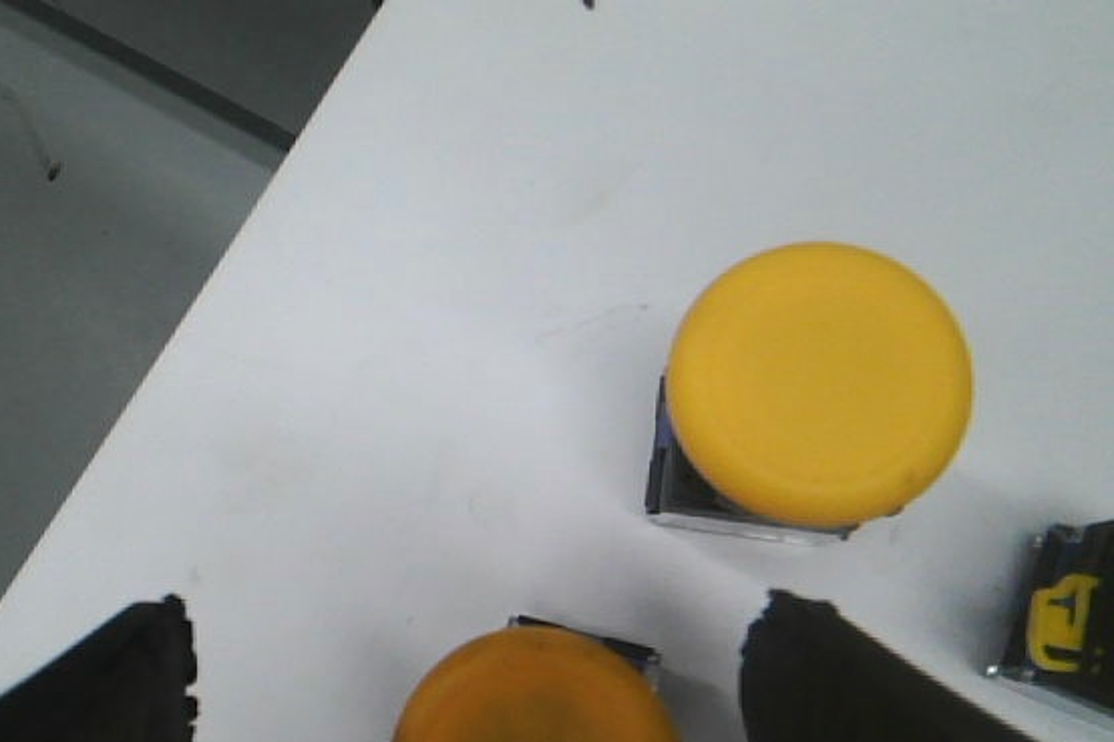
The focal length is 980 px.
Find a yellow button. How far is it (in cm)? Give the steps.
Location: (821, 362)
Opposite edges: (666, 385), (972, 385)
Apparent size = 972 - 666 = 306 px
Actual size ~ 3.9 cm
Distance = focal length * actual size / apparent size = 980 * 3.9 / 306 = 12.5 cm
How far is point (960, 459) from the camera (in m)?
0.20
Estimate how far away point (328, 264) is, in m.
0.22
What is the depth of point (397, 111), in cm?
23.0
